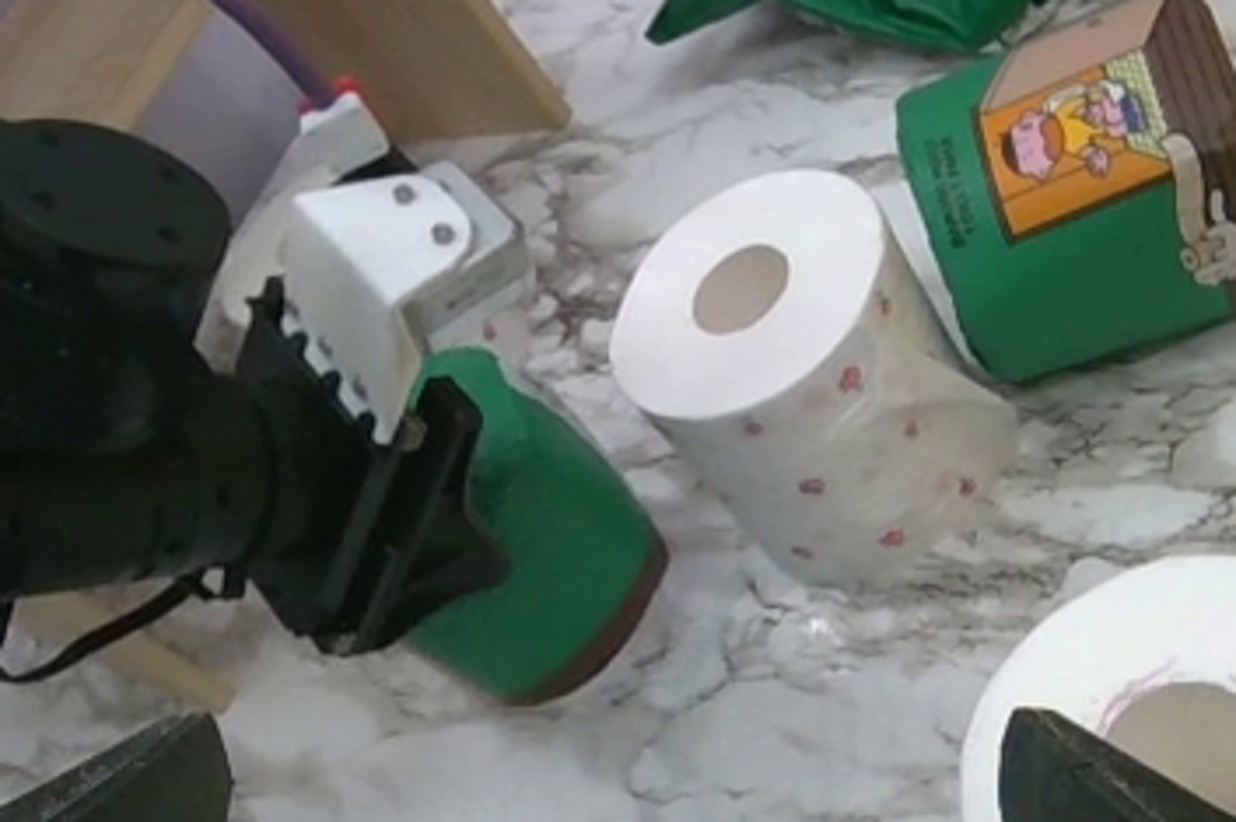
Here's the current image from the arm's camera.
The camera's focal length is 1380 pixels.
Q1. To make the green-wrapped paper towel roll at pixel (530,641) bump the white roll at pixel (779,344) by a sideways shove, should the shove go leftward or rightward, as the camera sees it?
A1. rightward

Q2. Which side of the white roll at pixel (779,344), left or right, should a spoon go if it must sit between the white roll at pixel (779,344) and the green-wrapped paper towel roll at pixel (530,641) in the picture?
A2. left

